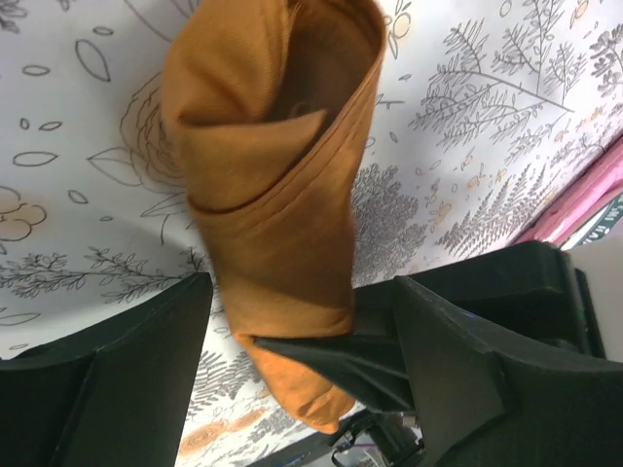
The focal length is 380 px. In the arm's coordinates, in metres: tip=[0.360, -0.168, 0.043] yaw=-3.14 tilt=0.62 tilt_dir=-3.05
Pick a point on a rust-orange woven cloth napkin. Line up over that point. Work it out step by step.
Rust-orange woven cloth napkin: pixel (269, 82)
Where the gripper would land: (267, 244)
Gap right in the picture ≈ -0.005 m
Gap up in the picture ≈ 0.079 m
Picture right, in the arm's axes = (cos(yaw), sin(yaw)) = (cos(-3.14), sin(-3.14)) = (-1.000, -0.002)
Picture up, in the arm's axes = (-sin(yaw), cos(yaw)) = (0.002, -1.000)
Move = gap right × picture right + gap up × picture up = -0.005 × (-1.000, -0.002) + 0.079 × (0.002, -1.000) = (0.005, -0.079) m
New position = tip + move = (0.360, -0.168) + (0.005, -0.079) = (0.365, -0.247) m
Distance to move = √(0.005² + (-0.079)²) = 0.079 m
Already lined up (within 0.02 m)? 0.079 ≥ 0.02, so no
